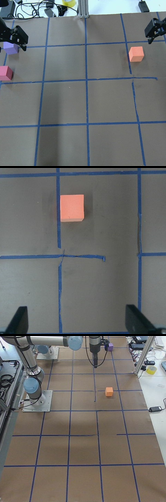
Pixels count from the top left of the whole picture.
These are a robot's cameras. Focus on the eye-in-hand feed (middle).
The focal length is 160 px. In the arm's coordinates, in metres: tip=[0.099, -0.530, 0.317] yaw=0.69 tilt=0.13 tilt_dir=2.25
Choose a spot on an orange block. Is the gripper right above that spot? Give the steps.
Orange block: pixel (72, 207)
Going straight down, the gripper lands at: (68, 273)
Gap right in the picture ≈ 0.013 m
Gap up in the picture ≈ 0.176 m
Picture right, in the arm's axes = (cos(yaw), sin(yaw)) = (cos(0.69), sin(0.69)) = (0.771, 0.637)
Picture up, in the arm's axes = (-sin(yaw), cos(yaw)) = (-0.637, 0.771)
Move = gap right × picture right + gap up × picture up = 0.013 × (0.771, 0.637) + 0.176 × (-0.637, 0.771) = (-0.102, 0.144) m
New position = tip + move = (0.099, -0.530) + (-0.102, 0.144) = (-0.003, -0.386) m
Length of the move = √((-0.102)² + 0.144²) = 0.176 m
Lined up (within 0.02 m)? 0.176 ≥ 0.02, so no
